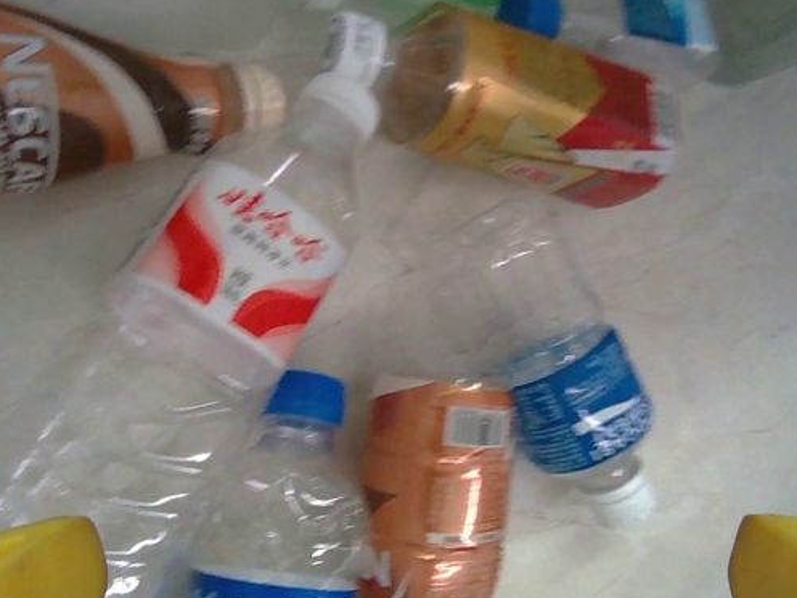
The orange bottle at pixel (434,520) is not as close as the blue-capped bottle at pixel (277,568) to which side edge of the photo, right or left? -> left
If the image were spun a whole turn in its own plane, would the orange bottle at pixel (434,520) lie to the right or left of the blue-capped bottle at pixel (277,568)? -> right
